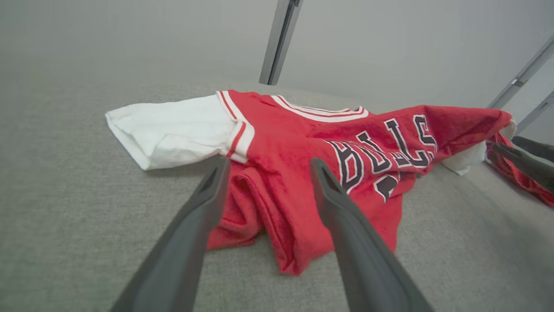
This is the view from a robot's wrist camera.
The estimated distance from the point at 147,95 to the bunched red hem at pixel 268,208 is 20.7 centimeters.
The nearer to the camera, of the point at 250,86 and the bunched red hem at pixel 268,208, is the bunched red hem at pixel 268,208.
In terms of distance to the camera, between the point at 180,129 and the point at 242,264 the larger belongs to the point at 180,129.
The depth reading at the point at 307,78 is 70.3 centimeters.
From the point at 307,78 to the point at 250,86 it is 41.5 centimeters.
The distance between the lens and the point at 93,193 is 13.9 centimeters.
